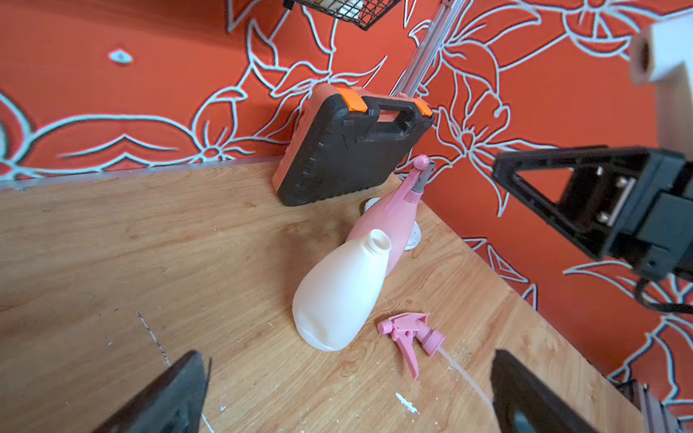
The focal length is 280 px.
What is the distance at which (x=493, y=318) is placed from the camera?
48.7cm

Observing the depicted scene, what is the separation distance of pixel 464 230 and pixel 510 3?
469 mm

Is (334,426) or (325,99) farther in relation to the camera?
(325,99)

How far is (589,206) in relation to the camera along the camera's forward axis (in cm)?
18.9

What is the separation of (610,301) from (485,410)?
0.41 meters

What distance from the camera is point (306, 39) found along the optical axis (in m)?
0.45

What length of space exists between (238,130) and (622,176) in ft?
1.58

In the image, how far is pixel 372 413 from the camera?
0.982 feet

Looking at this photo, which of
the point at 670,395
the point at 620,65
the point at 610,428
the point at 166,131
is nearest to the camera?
the point at 166,131

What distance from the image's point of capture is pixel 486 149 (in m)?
0.64

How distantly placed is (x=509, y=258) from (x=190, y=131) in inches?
27.31

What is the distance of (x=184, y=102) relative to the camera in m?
0.39

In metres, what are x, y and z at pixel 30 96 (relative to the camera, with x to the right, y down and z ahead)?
(-0.322, -0.115, 0.284)

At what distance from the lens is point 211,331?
28.8 cm

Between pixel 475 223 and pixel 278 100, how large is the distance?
20.77 inches

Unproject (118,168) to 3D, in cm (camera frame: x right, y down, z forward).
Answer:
(-31.5, -6.3, 38.7)

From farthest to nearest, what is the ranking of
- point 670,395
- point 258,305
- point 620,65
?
point 670,395 → point 620,65 → point 258,305

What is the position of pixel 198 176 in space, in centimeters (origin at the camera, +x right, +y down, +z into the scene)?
(-22.2, -5.7, 42.0)

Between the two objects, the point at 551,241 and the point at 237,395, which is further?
the point at 551,241

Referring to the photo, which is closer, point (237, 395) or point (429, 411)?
point (237, 395)

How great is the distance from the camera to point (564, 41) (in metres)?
0.51

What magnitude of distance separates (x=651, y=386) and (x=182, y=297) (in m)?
0.83

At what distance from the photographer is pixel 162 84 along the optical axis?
356mm
